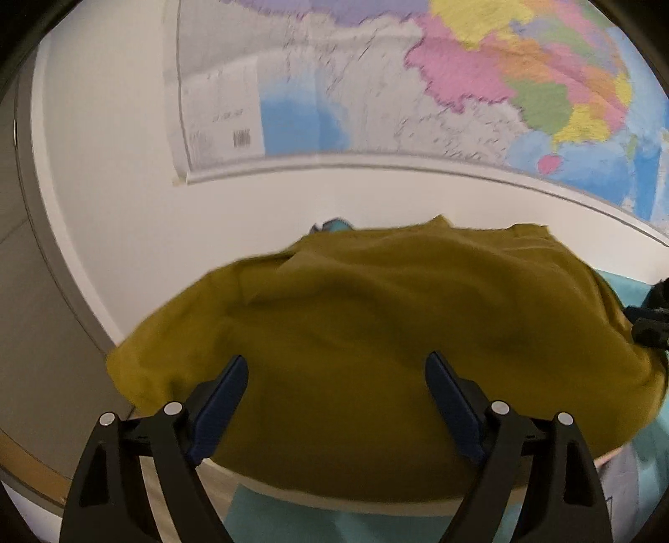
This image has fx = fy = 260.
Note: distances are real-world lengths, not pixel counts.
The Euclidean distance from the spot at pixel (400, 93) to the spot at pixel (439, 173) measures ten centimetres.
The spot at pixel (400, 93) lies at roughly twenty-one centimetres from the camera.
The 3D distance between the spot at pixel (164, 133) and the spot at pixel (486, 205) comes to forty-six centimetres.
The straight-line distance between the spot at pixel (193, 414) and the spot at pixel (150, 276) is fifty-six centimetres.
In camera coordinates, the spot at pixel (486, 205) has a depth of twenty-six centimetres.
